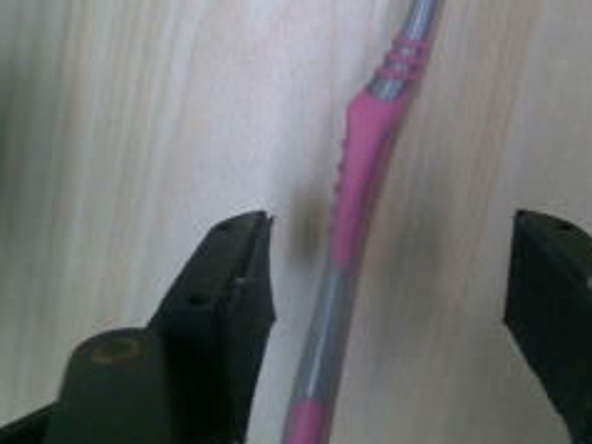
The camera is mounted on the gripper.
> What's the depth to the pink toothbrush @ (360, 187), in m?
Roughly 0.119 m.
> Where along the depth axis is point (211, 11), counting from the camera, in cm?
Roughly 12.5 cm.
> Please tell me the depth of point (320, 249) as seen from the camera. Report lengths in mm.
Roughly 130 mm.
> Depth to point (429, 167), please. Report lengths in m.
Roughly 0.124 m.
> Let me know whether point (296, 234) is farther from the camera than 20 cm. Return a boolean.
False
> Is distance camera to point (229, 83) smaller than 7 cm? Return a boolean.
False
